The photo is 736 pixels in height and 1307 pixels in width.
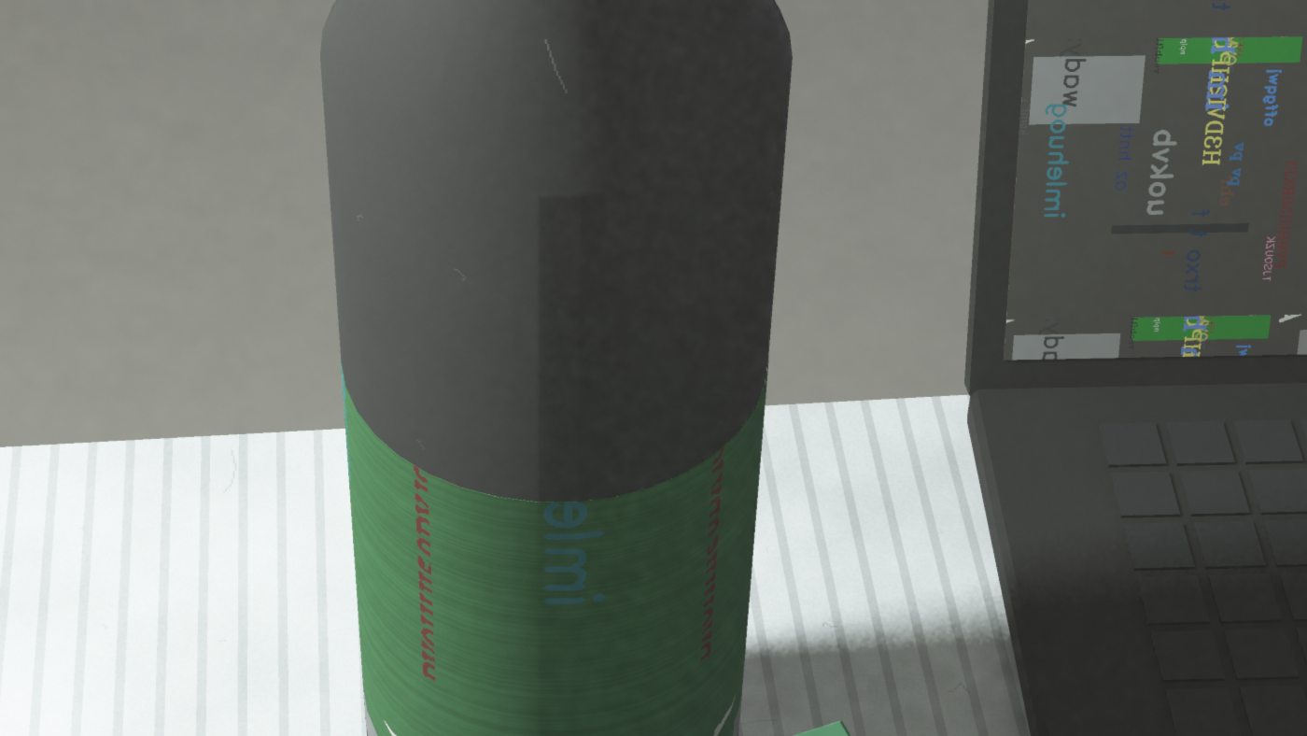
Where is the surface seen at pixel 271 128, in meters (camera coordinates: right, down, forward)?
(-0.285, -0.179, 2.021)

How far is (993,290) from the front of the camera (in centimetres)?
74.7

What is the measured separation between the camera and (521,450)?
518 millimetres

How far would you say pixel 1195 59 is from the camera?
722 mm

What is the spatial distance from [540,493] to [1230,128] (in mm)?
286

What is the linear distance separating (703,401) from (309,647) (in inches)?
8.38

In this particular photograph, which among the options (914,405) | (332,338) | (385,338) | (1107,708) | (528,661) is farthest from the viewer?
(332,338)

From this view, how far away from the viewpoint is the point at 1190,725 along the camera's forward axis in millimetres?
673

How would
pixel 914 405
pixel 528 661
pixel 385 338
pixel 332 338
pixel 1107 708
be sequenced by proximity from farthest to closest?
pixel 332 338 → pixel 914 405 → pixel 1107 708 → pixel 528 661 → pixel 385 338

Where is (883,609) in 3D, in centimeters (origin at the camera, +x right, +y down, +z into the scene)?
(6.1, 6.4, 71.6)

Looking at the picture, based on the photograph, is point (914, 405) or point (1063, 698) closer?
point (1063, 698)

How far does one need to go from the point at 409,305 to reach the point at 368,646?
0.120 meters

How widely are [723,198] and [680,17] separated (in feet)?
0.118

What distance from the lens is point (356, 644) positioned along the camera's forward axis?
27.65 inches

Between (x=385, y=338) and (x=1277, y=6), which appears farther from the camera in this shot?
(x=1277, y=6)

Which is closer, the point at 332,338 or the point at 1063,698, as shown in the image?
the point at 1063,698

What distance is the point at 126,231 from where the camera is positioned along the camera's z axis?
193.2cm

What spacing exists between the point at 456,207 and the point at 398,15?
35 millimetres

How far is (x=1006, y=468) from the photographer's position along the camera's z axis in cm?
73.7

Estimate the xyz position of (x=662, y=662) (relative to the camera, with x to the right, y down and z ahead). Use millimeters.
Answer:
(2, 62, 571)

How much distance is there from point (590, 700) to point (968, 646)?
168 millimetres

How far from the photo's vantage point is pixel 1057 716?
67.5cm

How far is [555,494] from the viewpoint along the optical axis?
52.6 centimetres
